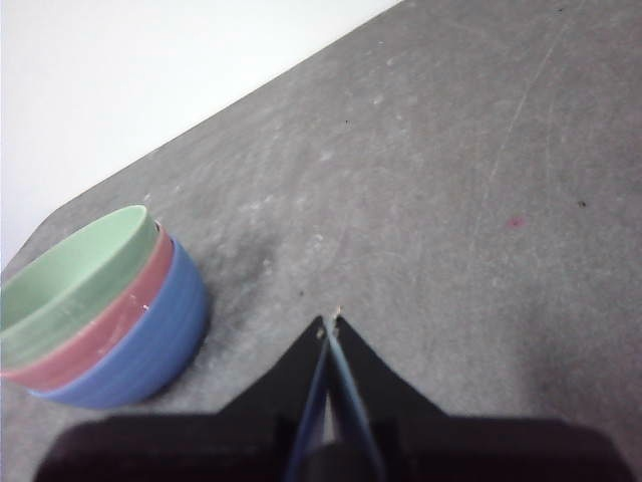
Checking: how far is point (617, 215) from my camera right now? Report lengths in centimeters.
Estimated at 24.5 cm.
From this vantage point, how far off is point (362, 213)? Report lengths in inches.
Around 14.7 in.
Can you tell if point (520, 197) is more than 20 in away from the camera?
No.
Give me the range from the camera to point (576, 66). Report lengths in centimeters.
It's roughly 35.0 cm from the lens.
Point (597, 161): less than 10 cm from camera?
No.
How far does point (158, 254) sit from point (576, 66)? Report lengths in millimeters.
Just about 344 mm.
